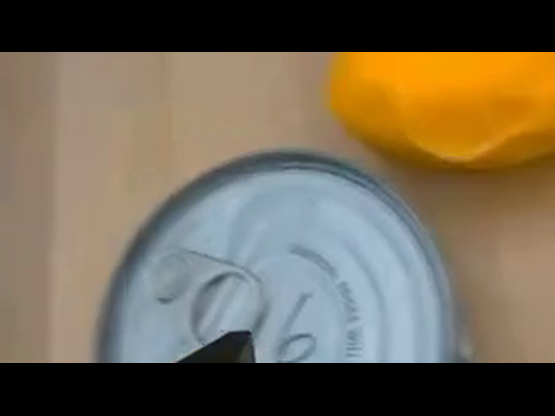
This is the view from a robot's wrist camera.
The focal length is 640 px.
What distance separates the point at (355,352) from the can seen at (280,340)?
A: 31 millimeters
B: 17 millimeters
B
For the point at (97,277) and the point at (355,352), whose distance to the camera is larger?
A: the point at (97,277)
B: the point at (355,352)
A
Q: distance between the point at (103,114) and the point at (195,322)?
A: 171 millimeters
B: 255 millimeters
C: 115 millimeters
C
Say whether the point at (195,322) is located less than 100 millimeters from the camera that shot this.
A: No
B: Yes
A
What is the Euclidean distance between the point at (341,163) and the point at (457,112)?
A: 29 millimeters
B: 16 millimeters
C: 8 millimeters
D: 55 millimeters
A
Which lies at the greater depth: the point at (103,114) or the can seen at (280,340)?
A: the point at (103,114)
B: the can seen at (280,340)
A
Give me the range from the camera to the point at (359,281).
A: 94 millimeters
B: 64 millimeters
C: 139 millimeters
C
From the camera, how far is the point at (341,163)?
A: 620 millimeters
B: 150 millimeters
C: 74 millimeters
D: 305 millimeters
B
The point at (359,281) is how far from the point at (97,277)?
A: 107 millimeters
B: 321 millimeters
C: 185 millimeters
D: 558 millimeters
A
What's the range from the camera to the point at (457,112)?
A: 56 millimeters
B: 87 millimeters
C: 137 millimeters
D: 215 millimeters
C
